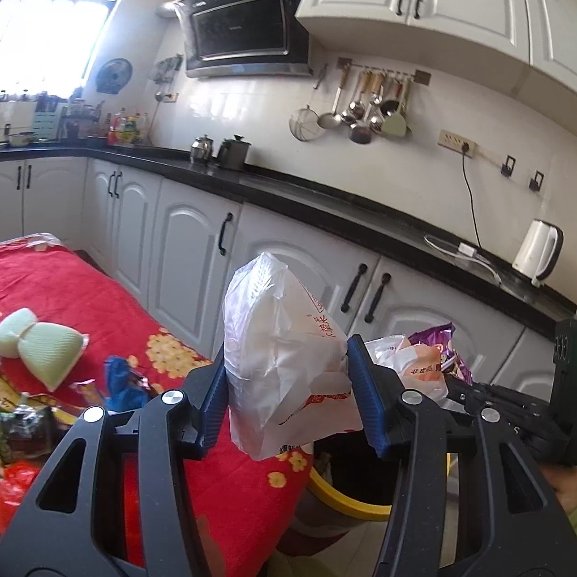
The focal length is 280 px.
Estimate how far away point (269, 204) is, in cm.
68.1
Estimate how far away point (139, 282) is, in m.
1.089
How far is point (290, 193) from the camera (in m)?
0.802
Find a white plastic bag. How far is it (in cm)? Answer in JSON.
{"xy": [285, 353], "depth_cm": 9.6}
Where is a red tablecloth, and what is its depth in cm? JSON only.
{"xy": [79, 290], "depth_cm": 34.5}
